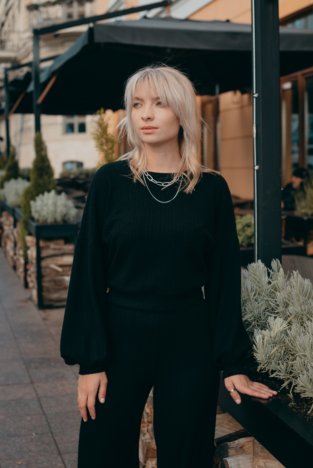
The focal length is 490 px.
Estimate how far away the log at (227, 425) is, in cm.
211.1
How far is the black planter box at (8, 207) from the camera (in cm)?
968.0
